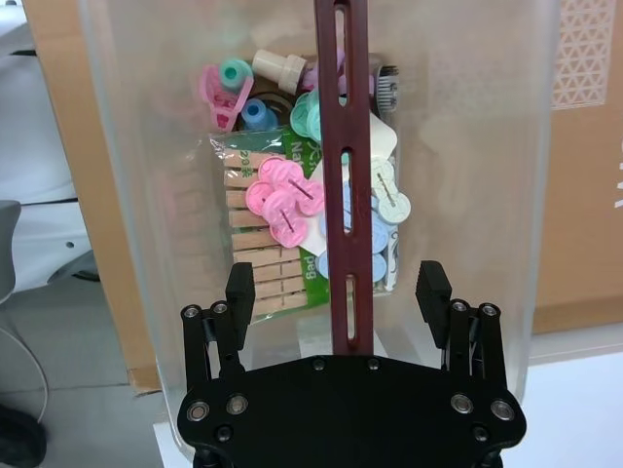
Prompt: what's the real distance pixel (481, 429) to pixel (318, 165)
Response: Going straight from pixel (481, 429) to pixel (318, 165) covers 0.204 m.

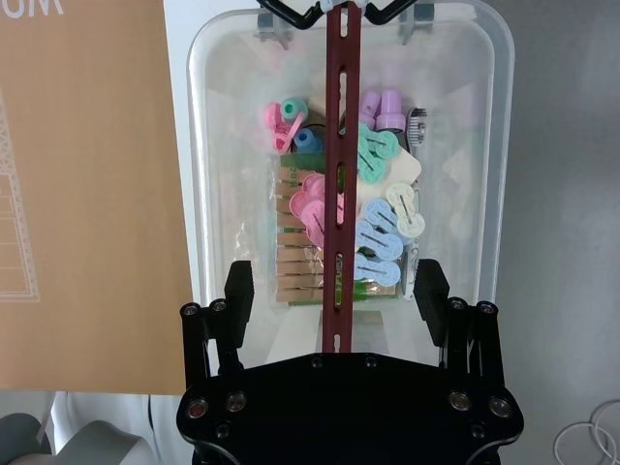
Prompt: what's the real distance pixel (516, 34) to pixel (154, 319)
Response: Going straight from pixel (516, 34) to pixel (154, 319) covers 0.516 m.

